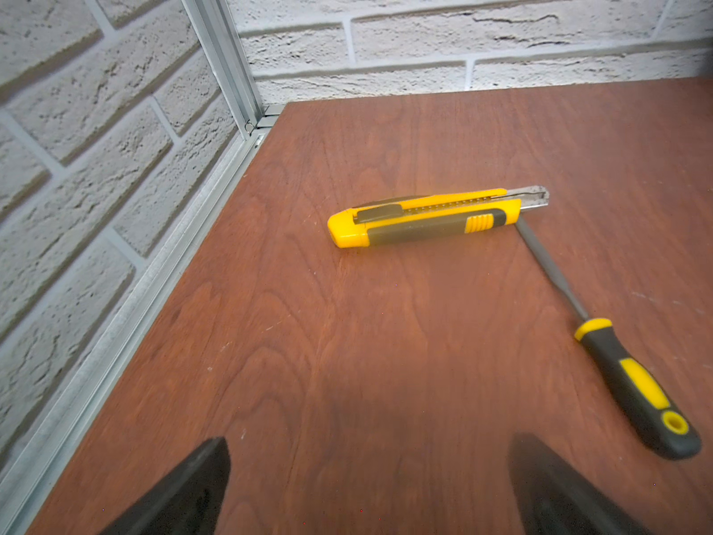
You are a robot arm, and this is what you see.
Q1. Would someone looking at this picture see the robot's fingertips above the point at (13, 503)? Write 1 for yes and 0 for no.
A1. 1.

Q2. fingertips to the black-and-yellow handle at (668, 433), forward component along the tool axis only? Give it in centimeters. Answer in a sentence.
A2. Along where the gripper points, the separation between its tips and the black-and-yellow handle at (668, 433) is 2 cm.

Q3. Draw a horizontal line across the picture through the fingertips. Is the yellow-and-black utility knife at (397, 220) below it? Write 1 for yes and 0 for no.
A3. 0.

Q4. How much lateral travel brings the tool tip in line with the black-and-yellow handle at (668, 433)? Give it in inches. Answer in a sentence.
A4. Taken left-right from the claw, the black-and-yellow handle at (668, 433) is located 5 in to the right.

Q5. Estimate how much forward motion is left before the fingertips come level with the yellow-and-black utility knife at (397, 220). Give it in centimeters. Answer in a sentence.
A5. The fingertips would draw even with the yellow-and-black utility knife at (397, 220) after a forward move of 14 cm.

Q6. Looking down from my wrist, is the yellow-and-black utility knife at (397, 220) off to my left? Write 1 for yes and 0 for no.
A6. 0

